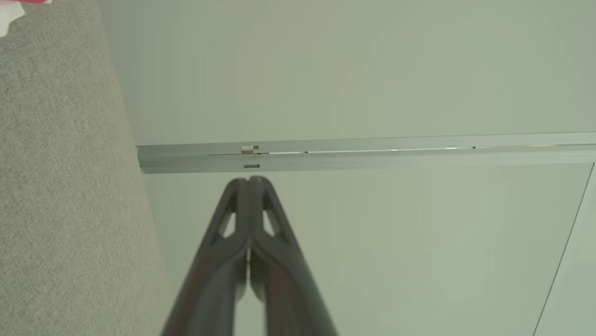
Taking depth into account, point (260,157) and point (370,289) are 480 mm apart.
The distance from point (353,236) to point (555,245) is 457 mm.
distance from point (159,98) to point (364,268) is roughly 638 mm
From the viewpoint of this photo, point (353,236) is 917 mm away.
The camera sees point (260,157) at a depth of 790 mm.
